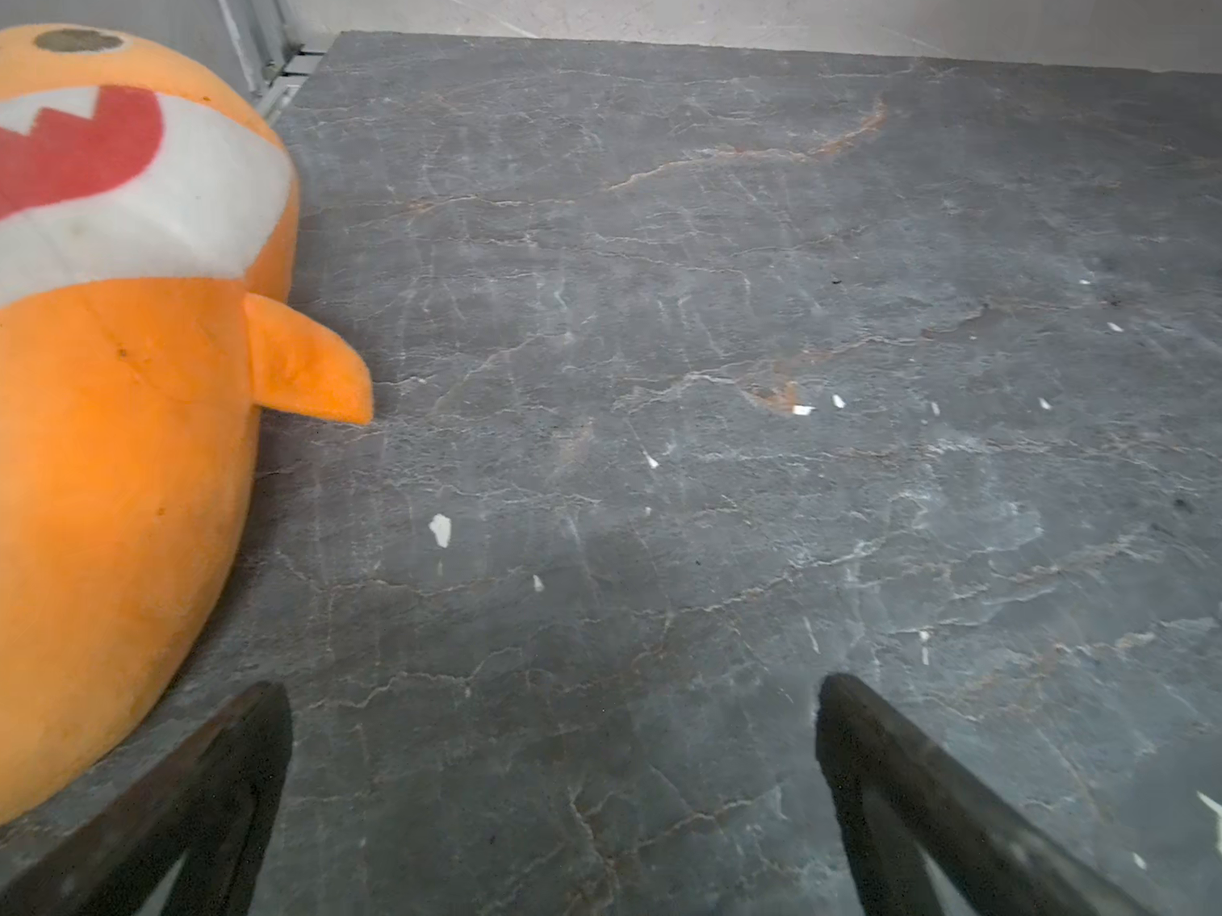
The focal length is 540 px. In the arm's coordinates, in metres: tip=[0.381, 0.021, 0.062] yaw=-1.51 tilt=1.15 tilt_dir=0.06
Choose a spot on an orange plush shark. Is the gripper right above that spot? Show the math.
Orange plush shark: pixel (65, 221)
Going straight down, the gripper lands at: (553, 763)
Offset right in the image: about -0.116 m
Offset up in the image: about 0.095 m
Image right, in the arm's axes = (cos(yaw), sin(yaw)) = (cos(-1.51), sin(-1.51)) = (0.061, -0.998)
Image up, in the arm's axes = (-sin(yaw), cos(yaw)) = (0.998, 0.061)
Move = offset right * image right + offset up * image up = -0.116 * (0.061, -0.998) + 0.095 * (0.998, 0.061) = (0.088, 0.122) m
Goal = tip + move = (0.381, 0.021) + (0.088, 0.122) = (0.469, 0.143) m
Length of the move = sqrt(0.088^2 + 0.122^2) = 0.150 m
Lined up (within 0.02 m)? 0.150 >= 0.02, so no
